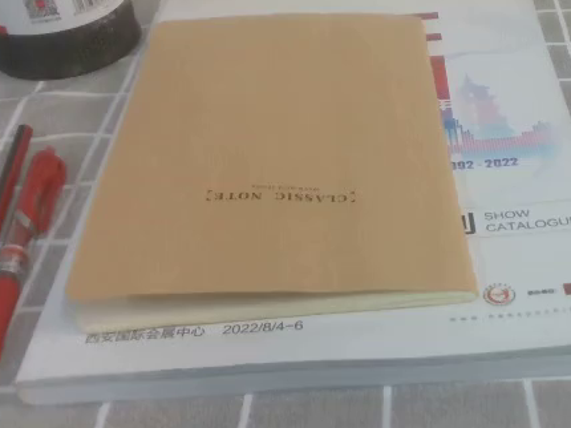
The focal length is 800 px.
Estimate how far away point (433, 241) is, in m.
0.300
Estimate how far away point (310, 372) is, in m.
0.272
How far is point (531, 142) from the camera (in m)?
0.355
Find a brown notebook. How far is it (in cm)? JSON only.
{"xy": [276, 185], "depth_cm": 31.9}
